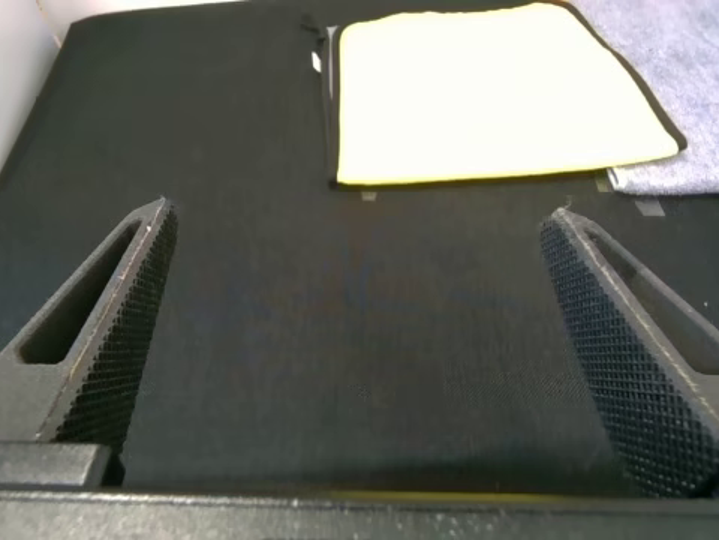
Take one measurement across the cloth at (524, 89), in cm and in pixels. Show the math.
Real size ≈ 30.1 cm
Endpoints: (337, 105), (634, 80)
Size in the image = √((634 - 337)² + (105 - 80)²) = 298 px
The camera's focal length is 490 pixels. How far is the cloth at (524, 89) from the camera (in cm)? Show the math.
Distance from the camera = focal length × real size / size in the image = 490 × 30.1 / 298 = 49.5 cm
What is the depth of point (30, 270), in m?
0.396
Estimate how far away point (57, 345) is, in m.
0.084
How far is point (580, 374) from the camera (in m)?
0.322
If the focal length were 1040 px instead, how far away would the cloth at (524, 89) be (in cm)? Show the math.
Distance from the camera = focal length × real size / size in the image = 1040 × 30.1 / 298 = 105.0 cm
